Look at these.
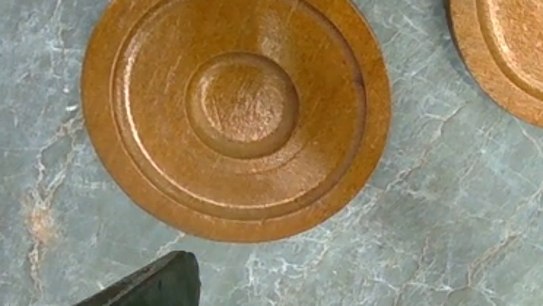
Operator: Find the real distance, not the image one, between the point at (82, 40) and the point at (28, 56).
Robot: 2.0 centimetres
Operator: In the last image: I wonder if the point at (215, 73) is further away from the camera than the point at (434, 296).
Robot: Nope
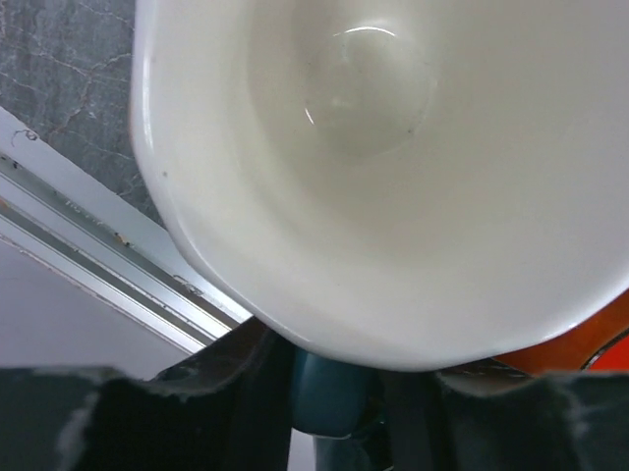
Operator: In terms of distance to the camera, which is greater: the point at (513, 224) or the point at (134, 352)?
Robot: The point at (134, 352)
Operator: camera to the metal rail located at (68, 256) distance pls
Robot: 23.2 centimetres
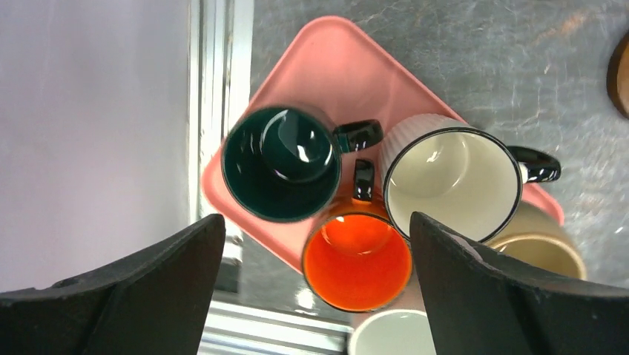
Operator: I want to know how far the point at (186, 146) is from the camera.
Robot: 37.5 centimetres
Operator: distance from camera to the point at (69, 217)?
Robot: 22.3 centimetres
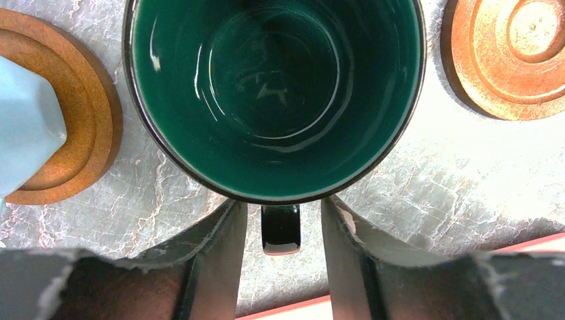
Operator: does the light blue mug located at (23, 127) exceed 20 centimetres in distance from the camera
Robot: Nope
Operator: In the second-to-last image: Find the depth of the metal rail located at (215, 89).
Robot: 32.2 centimetres
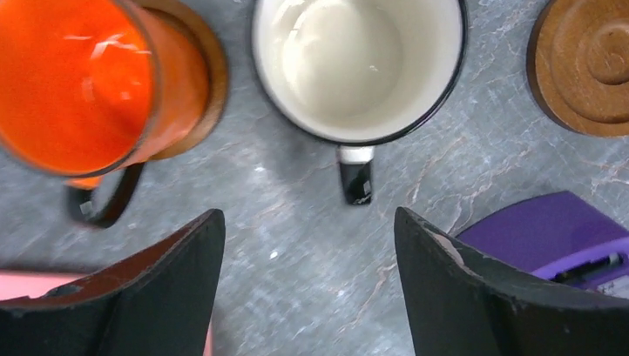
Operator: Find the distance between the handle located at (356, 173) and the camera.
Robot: 17.2 centimetres
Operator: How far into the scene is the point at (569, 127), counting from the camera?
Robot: 25.1 centimetres
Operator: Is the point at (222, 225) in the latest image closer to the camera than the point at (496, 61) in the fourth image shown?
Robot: Yep
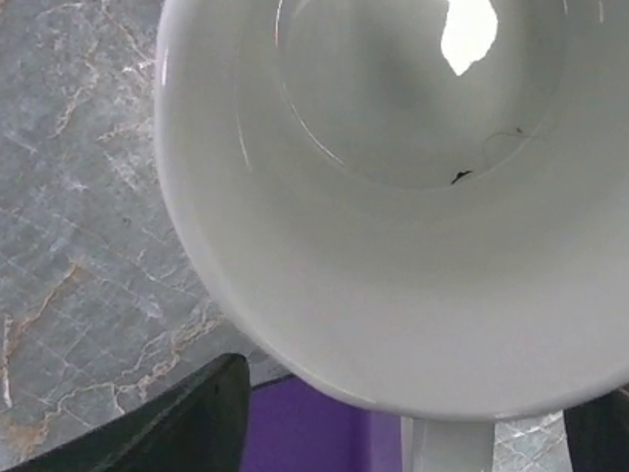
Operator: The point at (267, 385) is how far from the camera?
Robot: 21.7 centimetres
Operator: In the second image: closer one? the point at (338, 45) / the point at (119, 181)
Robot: The point at (338, 45)
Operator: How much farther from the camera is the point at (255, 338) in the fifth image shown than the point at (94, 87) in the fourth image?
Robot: 13.6 centimetres
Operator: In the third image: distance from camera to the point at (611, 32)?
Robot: 25.9 centimetres
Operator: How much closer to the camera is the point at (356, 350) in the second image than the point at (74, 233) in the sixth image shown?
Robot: 11.7 centimetres
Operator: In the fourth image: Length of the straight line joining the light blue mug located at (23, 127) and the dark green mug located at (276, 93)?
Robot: 11.7 centimetres
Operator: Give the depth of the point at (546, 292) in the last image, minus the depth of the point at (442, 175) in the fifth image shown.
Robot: -15.5 centimetres
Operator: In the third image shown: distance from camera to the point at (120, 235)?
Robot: 28.0 centimetres
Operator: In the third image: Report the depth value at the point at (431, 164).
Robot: 29.5 centimetres
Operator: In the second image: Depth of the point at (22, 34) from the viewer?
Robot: 15.2 centimetres
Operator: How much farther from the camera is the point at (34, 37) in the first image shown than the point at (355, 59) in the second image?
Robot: 10.1 centimetres
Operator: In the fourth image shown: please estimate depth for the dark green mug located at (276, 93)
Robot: 15.3 centimetres
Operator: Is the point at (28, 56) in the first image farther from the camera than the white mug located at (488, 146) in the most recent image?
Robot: Yep
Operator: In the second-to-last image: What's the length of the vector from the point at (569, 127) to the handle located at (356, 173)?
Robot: 17.4 centimetres
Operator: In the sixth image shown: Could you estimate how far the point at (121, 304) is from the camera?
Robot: 20.5 centimetres
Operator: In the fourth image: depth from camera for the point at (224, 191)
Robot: 8.8 centimetres
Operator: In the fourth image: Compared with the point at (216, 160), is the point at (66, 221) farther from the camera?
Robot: Yep
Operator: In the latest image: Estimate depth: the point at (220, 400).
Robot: 12.8 centimetres
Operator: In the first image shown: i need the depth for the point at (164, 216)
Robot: 25.0 centimetres
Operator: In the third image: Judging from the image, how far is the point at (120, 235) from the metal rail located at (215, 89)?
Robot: 16.3 centimetres
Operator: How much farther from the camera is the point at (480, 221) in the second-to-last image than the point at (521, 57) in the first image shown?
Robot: 5.1 centimetres
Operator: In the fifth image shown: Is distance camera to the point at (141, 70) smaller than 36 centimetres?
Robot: Yep
